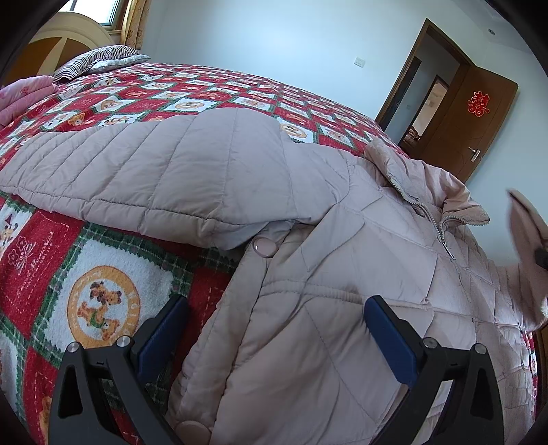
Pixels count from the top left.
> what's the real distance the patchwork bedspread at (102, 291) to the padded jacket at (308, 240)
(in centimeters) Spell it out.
thirteen centimetres
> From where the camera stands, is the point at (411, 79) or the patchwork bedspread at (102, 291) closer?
the patchwork bedspread at (102, 291)
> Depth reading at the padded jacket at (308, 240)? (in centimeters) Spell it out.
thirteen centimetres
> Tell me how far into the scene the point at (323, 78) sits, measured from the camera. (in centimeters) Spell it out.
one hundred sixty centimetres
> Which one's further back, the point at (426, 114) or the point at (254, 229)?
the point at (426, 114)
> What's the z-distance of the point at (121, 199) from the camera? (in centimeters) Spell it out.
eleven centimetres
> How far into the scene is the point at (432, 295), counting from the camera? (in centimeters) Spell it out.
fourteen centimetres
